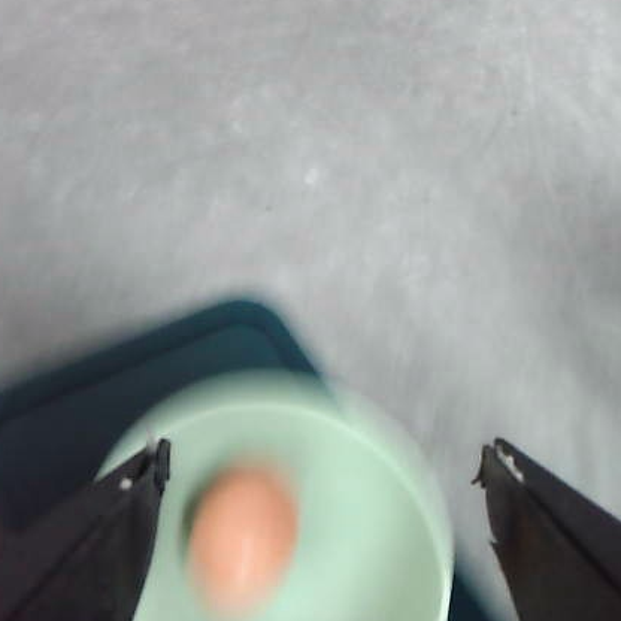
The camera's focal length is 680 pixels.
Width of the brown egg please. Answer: Around 4.4 cm, I'd say.
